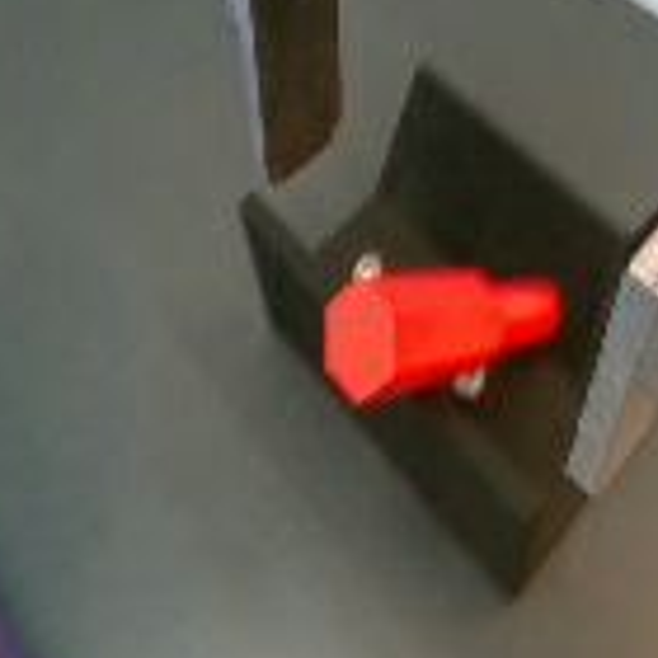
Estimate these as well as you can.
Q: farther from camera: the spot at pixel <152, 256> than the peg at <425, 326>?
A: Yes.
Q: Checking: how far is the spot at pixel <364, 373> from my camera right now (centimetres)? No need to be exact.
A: 18 centimetres.
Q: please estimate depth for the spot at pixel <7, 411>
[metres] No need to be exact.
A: 0.28 metres.
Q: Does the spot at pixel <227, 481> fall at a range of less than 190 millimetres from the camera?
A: No.
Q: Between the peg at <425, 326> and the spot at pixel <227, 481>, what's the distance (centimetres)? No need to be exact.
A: 10 centimetres.
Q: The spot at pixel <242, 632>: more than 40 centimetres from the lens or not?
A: No.
